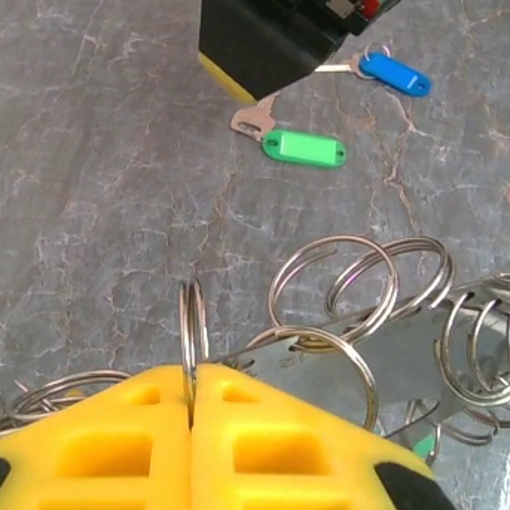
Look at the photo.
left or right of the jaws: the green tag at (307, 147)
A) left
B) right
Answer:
B) right
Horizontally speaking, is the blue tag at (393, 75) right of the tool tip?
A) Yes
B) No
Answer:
A) Yes
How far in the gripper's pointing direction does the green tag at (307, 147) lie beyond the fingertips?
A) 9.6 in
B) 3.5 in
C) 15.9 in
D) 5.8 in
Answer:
A) 9.6 in
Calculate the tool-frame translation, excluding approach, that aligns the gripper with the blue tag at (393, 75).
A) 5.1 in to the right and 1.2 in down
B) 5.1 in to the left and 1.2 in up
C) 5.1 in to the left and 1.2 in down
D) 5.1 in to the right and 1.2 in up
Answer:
A) 5.1 in to the right and 1.2 in down
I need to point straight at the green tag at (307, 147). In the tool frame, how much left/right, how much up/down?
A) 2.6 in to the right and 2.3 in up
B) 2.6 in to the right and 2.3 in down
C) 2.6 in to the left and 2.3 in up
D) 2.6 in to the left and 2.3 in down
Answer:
B) 2.6 in to the right and 2.3 in down
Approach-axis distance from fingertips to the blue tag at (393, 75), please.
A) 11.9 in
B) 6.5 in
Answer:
A) 11.9 in
